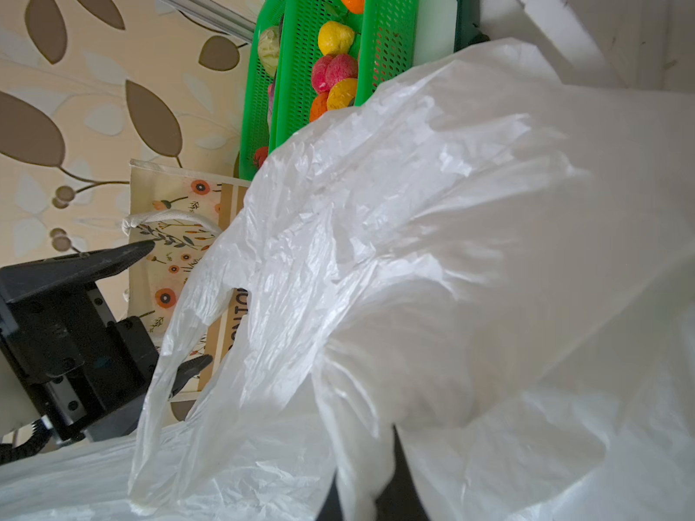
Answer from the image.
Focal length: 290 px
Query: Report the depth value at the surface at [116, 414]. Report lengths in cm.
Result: 20.9cm
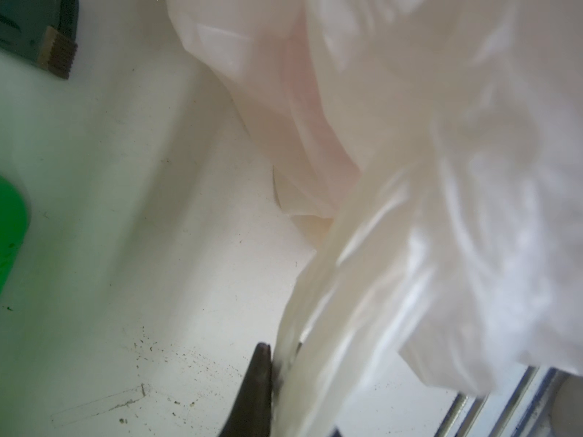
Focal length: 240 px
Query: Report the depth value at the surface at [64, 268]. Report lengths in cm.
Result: 19.3cm
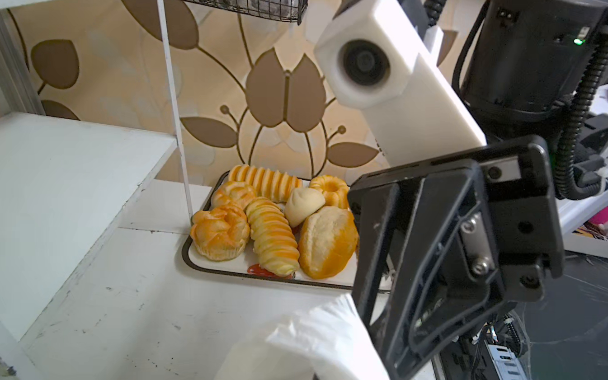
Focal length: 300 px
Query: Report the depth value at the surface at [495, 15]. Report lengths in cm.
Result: 16.4cm
